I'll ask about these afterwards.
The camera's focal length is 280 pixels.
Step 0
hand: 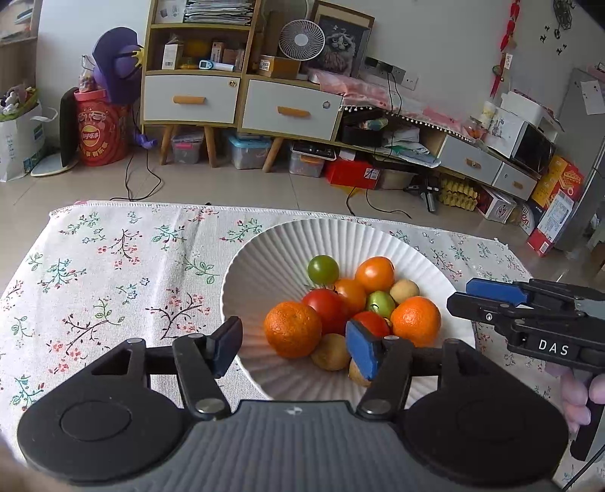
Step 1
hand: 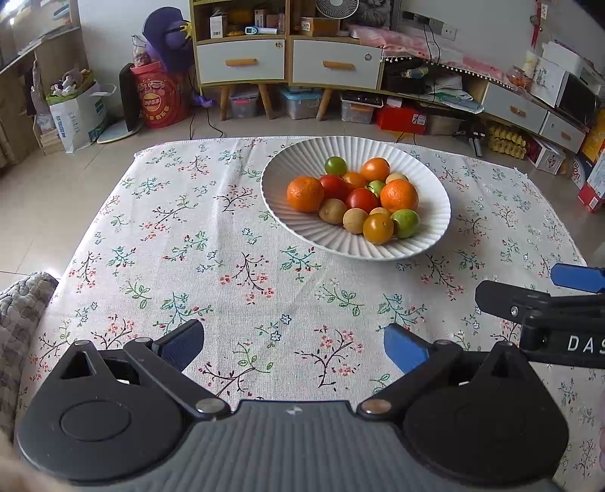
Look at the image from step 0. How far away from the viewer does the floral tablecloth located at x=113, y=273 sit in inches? 8.8
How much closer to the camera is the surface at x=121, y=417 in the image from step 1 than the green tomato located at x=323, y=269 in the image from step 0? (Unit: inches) 7.2
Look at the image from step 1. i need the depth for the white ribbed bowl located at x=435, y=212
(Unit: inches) 10.7
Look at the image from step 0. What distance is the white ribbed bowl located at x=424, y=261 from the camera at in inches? 10.3
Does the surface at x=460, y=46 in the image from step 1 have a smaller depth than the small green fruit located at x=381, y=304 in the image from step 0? no
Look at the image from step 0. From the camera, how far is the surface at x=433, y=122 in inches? 40.7
